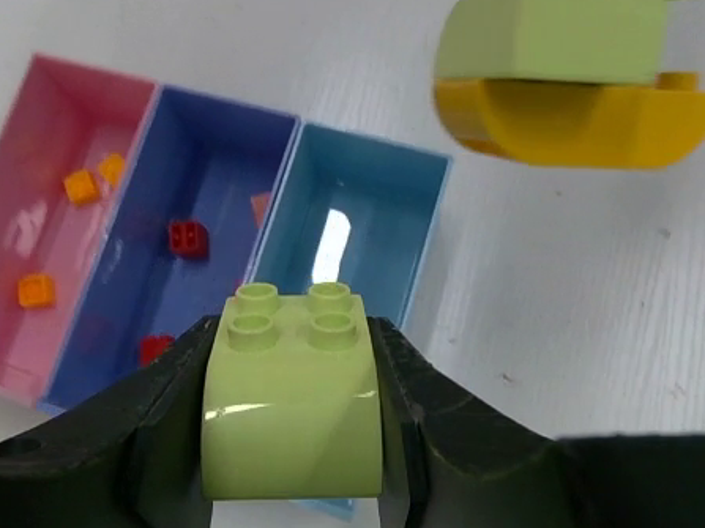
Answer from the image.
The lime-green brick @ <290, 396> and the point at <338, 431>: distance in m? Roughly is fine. 0.01
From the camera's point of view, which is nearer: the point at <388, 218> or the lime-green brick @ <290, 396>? lime-green brick @ <290, 396>
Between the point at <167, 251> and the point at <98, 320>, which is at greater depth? point at <167, 251>
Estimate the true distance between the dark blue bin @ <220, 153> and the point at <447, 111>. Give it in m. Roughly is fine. 0.23
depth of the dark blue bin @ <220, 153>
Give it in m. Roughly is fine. 0.36
